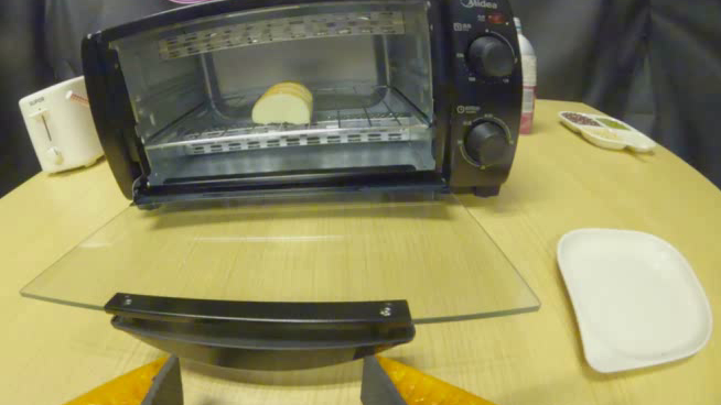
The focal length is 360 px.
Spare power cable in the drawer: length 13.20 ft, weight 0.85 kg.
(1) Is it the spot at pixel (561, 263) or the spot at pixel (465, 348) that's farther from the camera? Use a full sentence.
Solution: Of the spot at pixel (561, 263) and the spot at pixel (465, 348), the more distant from the viewpoint is the spot at pixel (561, 263).
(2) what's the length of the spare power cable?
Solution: 13.20 ft
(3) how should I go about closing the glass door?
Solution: Push it up gently by the handle
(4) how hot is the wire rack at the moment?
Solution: Can't tell temperature from a photo
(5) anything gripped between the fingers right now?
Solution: No, they're open and empty
